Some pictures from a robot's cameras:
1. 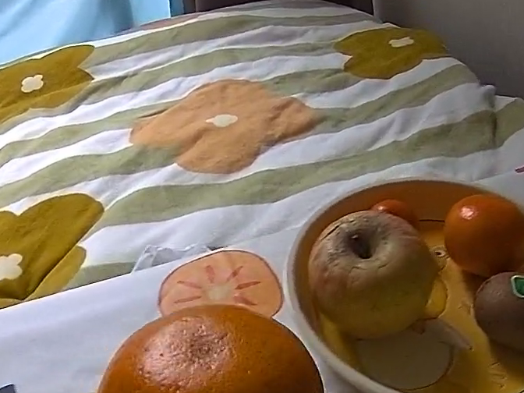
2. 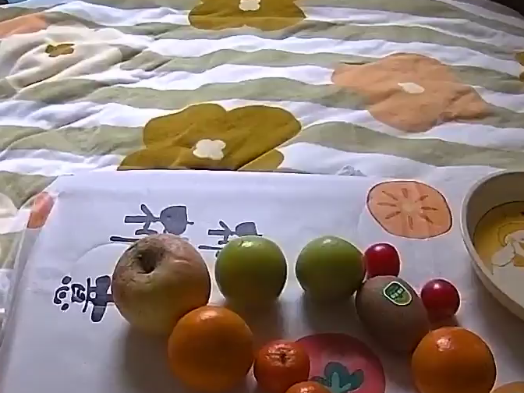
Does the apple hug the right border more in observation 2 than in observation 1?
no
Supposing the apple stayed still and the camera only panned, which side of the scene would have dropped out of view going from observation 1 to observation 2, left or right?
left
